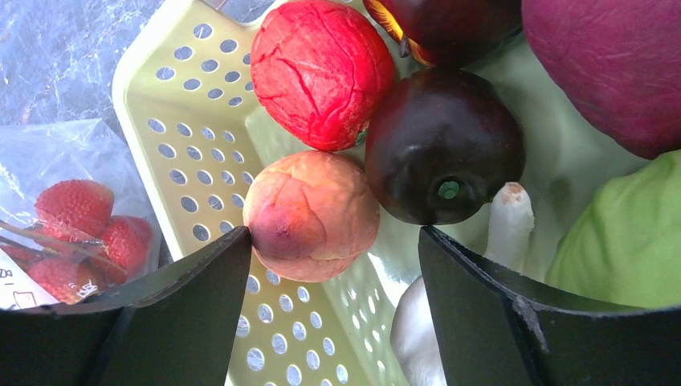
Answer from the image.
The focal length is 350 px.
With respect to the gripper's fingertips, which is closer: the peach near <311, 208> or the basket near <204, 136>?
peach

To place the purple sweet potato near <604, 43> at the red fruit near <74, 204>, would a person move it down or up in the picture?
down

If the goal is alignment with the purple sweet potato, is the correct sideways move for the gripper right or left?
right

